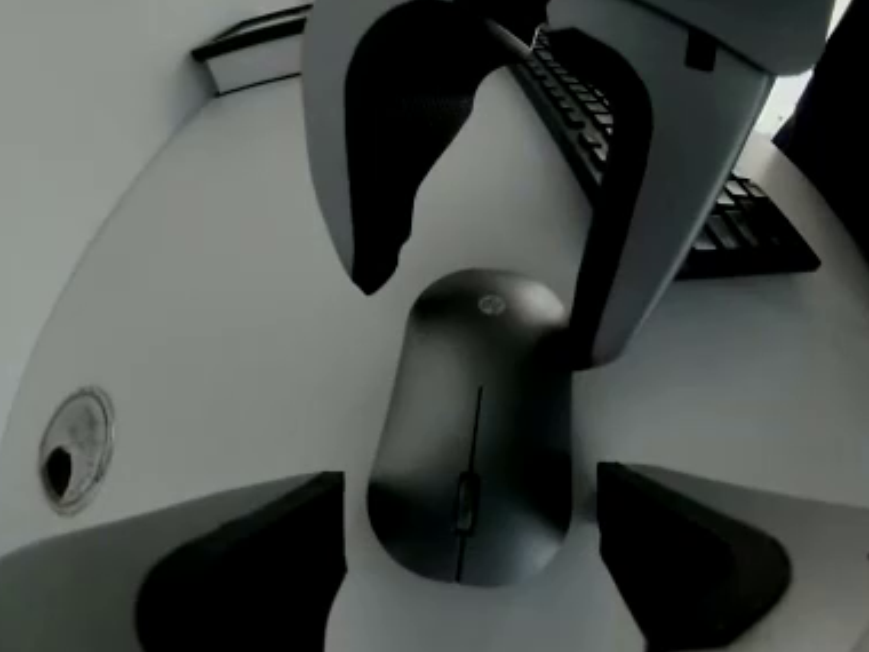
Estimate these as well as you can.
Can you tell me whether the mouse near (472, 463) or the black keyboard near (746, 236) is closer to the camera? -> The mouse sits closer.
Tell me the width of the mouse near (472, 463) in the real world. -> It measures about 5.4 cm.
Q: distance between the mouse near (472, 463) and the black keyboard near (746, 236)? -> Estimated: 17.8 cm.
